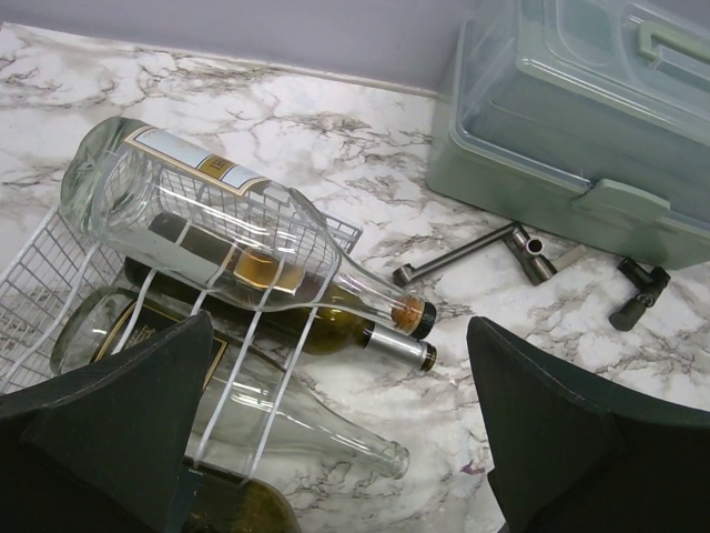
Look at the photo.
Question: Are the gripper fingertips closer than 6 inches to the dark label at pixel (153,321)?
Answer: No

Question: Is the gripper more to the left than the bottle at pixel (131,172) is?
Answer: No

Question: If the gripper moves 3 inches in the direction it points, is it still short of the bottle at pixel (131,172), or not?
Answer: Yes

